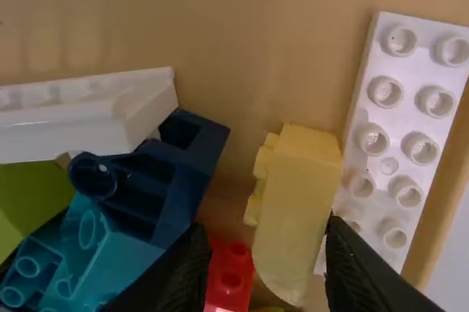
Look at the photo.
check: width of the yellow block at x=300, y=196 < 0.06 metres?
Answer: Yes
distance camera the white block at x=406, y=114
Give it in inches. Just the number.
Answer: 4.1
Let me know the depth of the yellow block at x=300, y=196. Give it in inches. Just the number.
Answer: 3.6
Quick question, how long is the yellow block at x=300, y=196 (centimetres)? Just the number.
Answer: 5.3
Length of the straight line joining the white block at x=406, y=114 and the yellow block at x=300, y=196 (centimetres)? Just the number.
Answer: 4.5
